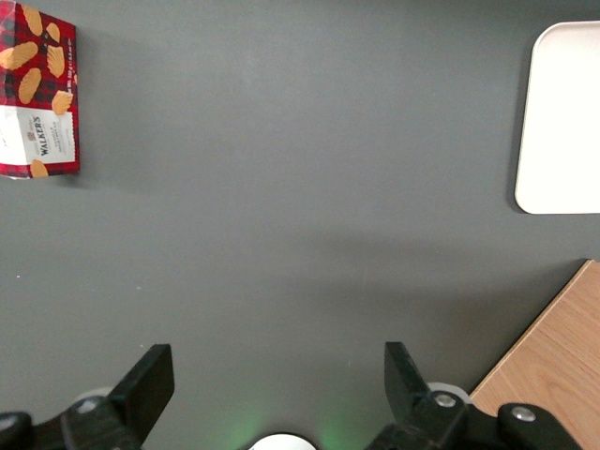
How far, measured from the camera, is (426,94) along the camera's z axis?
52.9 cm

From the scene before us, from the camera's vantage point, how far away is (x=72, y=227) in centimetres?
59.9

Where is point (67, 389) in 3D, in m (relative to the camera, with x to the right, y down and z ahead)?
(-0.445, 0.301, 0.682)

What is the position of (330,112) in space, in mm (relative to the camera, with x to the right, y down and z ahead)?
(41, -175, 540)

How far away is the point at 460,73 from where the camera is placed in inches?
20.46

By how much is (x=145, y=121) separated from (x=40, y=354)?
47.6 centimetres

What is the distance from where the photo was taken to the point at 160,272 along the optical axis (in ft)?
2.017

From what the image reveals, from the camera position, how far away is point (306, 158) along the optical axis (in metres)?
0.558

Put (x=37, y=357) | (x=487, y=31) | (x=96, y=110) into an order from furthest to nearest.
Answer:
(x=37, y=357) → (x=96, y=110) → (x=487, y=31)

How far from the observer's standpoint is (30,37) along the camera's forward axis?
0.456m

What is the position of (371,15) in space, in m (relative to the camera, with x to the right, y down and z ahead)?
(0.097, -0.300, 0.506)

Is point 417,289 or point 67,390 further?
point 67,390

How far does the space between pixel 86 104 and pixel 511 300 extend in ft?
2.453

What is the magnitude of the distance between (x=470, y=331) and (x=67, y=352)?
0.723 m

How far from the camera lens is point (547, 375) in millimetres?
520

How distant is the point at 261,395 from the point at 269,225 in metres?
0.325

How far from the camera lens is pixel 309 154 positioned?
1.826ft

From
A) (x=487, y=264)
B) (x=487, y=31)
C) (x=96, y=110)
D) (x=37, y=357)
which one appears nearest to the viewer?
(x=487, y=31)

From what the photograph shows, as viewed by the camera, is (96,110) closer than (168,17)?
No

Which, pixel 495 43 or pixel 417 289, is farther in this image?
pixel 417 289

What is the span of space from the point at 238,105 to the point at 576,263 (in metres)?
0.592

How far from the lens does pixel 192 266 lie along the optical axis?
24.01 inches

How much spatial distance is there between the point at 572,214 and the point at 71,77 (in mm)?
789
